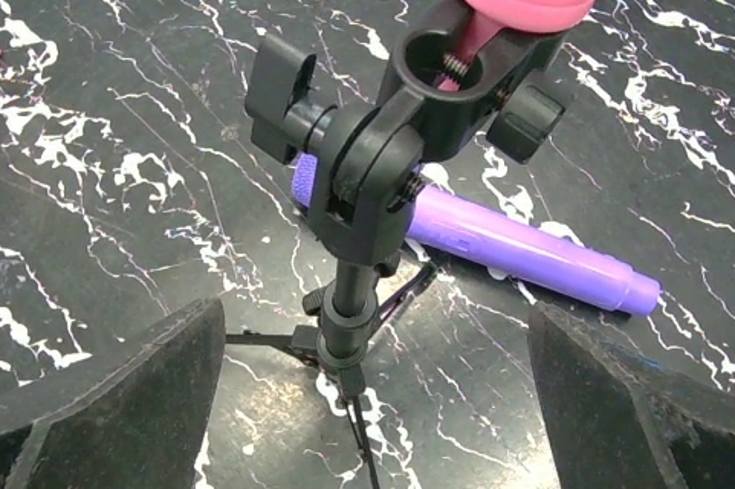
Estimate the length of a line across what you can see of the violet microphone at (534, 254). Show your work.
Physical size ≈ 3.1 cm
Endpoints: (525, 279), (544, 232)
Size in pixels = √((544 - 525)² + (279 - 232)²) = 51 px
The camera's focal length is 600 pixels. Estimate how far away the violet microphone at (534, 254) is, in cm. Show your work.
Distance from the camera = focal length × physical size / size in pixels = 600 × 3.1 / 51 = 36.5 cm
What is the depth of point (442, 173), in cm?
40.8
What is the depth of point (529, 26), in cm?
11.5
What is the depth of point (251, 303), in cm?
36.5
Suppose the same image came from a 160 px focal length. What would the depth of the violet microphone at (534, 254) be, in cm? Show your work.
Distance from the camera = focal length × physical size / size in pixels = 160 × 3.1 / 51 = 9.7 cm
